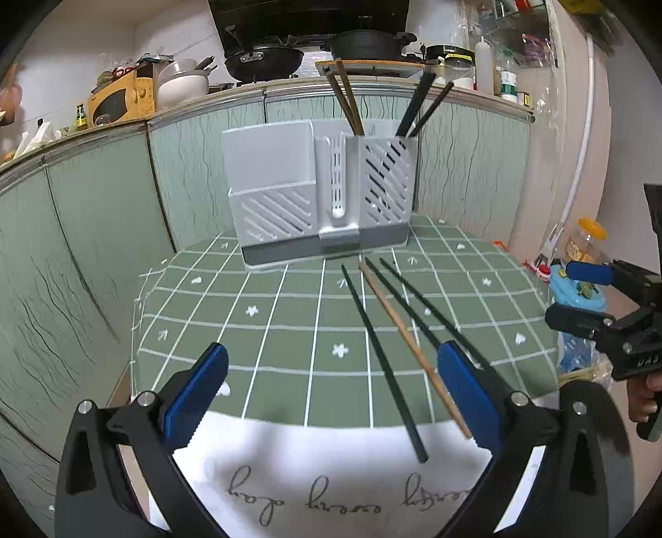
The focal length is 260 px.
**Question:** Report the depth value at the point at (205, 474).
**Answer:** about 11.8 centimetres

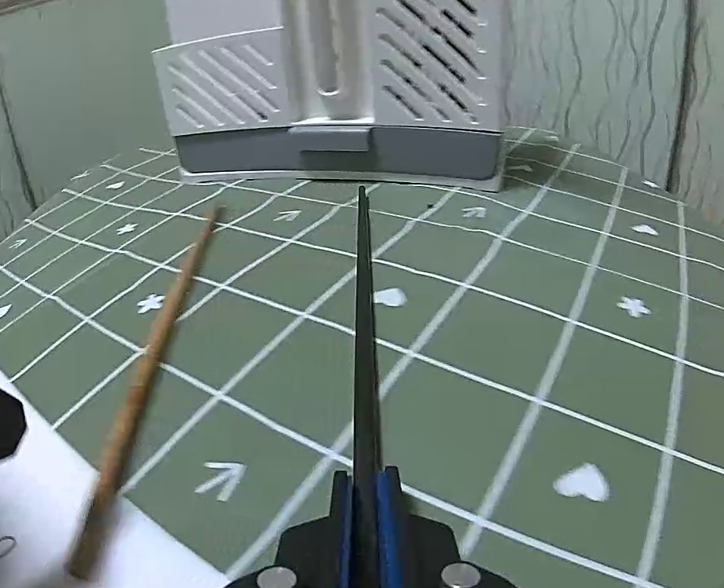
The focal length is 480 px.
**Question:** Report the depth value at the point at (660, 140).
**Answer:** about 55.5 centimetres

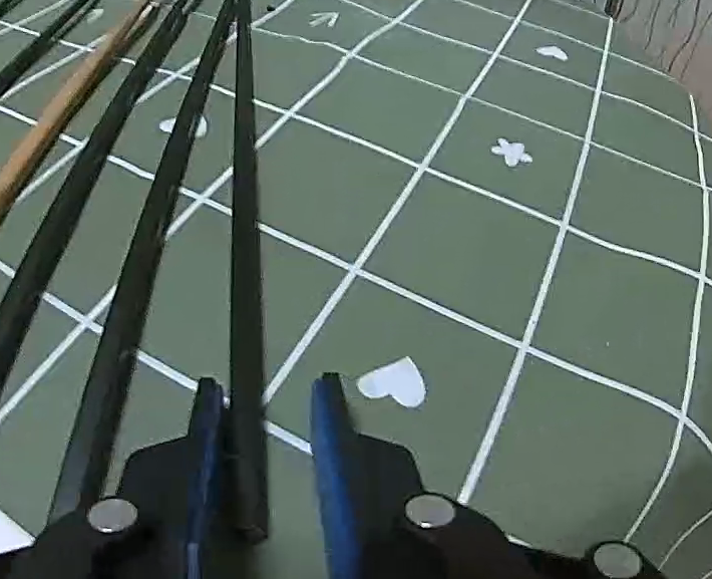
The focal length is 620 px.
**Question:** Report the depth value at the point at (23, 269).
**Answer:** about 14.2 centimetres

